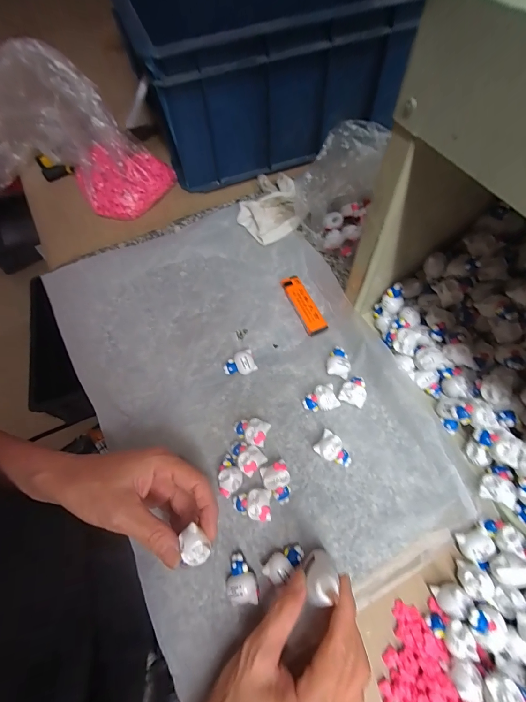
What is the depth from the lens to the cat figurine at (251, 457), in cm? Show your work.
Edges: (233, 445), (258, 470)
True size across the line of sight ≈ 3.4 cm
Apparent size = √((258 − 233)² + (470 − 445)²) = 35 px
Focal length ≈ 320 px
Depth = focal length × true size ÷ apparent size = 320 × 3.4 ÷ 35 = 31.1 cm
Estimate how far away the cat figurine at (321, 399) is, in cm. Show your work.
Edges: (302, 401), (340, 402)
True size across the line of sight ≈ 4.0 cm
Apparent size = √((340 − 302)² + (402 − 401)²) = 38 px
Depth = focal length × true size ÷ apparent size = 320 × 4.0 ÷ 38 = 33.7 cm
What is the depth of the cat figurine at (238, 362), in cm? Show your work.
Edges: (223, 370), (253, 359)
True size across the line of sight ≈ 3.5 cm
Apparent size = √((253 − 223)² + (370 − 359)²) = 32 px
Depth = focal length × true size ÷ apparent size = 320 × 3.5 ÷ 32 = 35.0 cm
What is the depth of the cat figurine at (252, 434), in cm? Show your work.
Edges: (235, 425), (266, 437)
True size across the line of sight ≈ 3.3 cm
Apparent size = √((266 − 235)² + (437 − 425)²) = 33 px
Depth = focal length × true size ÷ apparent size = 320 × 3.3 ÷ 33 = 32.0 cm
